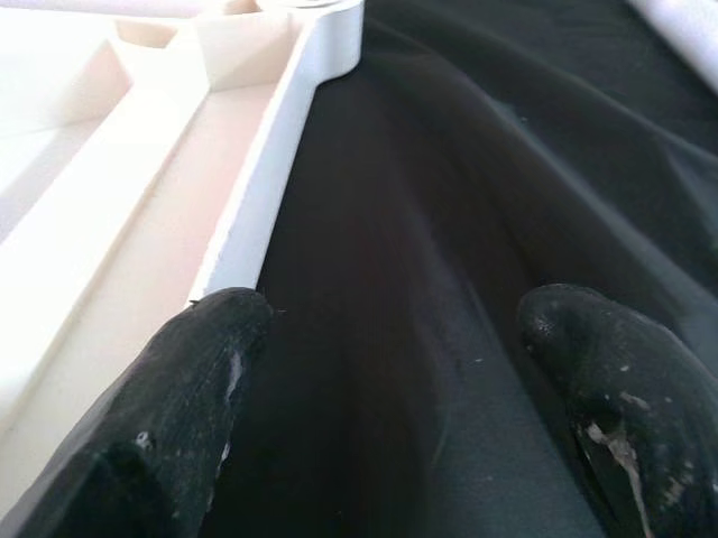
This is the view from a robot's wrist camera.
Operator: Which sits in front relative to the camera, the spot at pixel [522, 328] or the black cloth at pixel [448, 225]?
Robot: The spot at pixel [522, 328].
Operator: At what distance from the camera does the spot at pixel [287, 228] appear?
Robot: 17.4 cm.
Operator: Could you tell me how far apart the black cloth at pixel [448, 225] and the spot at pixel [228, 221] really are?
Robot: 8.6 cm.
